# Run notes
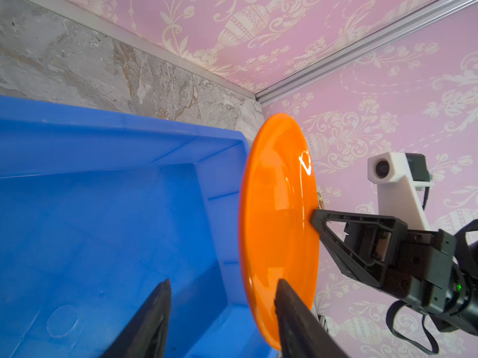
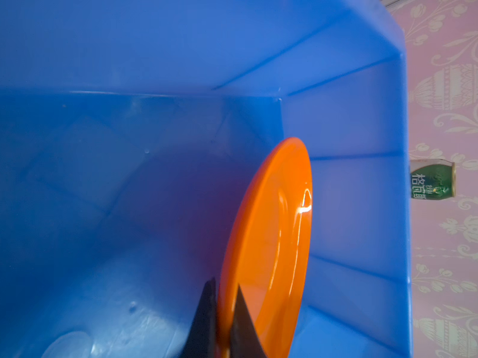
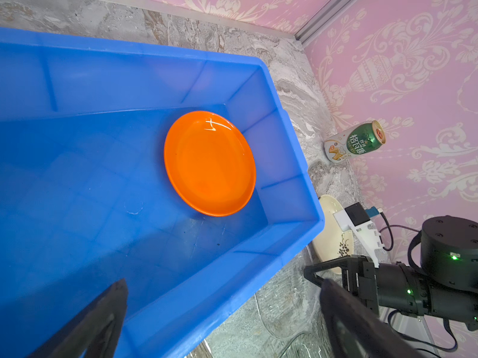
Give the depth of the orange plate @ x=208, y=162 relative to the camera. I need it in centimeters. 29.4 cm
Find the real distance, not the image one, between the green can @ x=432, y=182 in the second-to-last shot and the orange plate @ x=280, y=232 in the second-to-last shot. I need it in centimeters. 33.4 cm
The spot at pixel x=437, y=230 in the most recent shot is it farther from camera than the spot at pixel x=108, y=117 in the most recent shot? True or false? True
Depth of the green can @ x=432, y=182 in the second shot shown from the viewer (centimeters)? 35.0 cm
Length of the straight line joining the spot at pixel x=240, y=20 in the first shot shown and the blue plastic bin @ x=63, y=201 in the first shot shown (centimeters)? 36.7 cm
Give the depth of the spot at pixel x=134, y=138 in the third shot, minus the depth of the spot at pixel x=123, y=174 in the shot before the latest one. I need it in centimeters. 14.0 cm
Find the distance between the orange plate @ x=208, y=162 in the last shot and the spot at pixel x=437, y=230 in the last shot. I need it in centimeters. 29.8 cm
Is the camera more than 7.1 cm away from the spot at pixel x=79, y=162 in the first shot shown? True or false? True
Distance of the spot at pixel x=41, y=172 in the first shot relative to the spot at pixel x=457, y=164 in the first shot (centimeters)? 77.4 cm
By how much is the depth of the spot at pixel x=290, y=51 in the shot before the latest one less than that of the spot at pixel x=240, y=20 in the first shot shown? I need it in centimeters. 24.9 cm
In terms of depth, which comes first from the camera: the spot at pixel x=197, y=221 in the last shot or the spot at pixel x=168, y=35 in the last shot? The spot at pixel x=197, y=221 in the last shot
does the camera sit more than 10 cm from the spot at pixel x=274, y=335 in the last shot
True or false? True
